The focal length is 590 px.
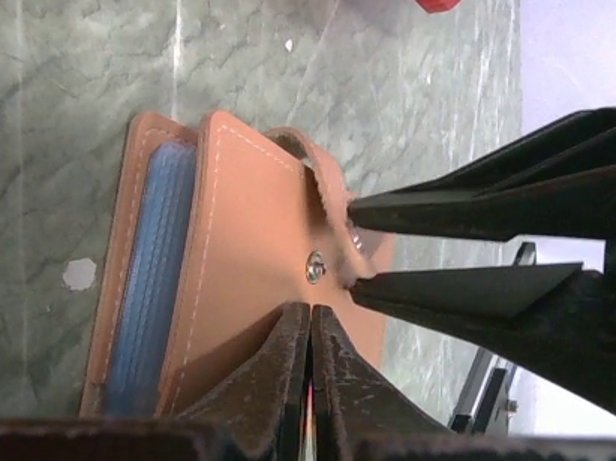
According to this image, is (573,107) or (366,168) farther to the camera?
(573,107)

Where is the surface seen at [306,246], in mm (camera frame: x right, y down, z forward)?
(0, 4, 153)

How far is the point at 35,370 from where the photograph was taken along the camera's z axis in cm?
10.8

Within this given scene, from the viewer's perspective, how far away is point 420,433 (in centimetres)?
7.3

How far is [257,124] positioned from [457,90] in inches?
8.24

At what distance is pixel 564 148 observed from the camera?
0.533ft

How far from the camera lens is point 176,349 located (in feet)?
0.36

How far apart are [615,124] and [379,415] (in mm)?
119

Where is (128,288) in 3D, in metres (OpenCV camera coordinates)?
(-0.038, 0.012, 0.123)

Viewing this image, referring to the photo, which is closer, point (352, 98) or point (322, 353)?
point (322, 353)

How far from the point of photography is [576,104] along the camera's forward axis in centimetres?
54.3

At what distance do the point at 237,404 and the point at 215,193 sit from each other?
1.86 inches

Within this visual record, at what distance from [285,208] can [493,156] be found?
65 millimetres

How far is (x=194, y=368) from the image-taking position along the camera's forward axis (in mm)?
113

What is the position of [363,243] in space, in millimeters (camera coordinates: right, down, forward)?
(17, 4, 181)

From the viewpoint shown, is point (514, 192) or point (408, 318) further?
point (408, 318)

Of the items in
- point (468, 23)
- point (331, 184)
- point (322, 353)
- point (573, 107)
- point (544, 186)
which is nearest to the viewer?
point (322, 353)

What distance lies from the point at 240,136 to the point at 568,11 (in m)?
0.49

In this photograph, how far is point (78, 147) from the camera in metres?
0.11

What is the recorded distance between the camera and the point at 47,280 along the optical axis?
0.11 m

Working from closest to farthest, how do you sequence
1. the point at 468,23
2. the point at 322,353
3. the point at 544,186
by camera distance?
the point at 322,353
the point at 544,186
the point at 468,23

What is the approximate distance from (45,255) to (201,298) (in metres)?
0.03

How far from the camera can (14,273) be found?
0.340ft
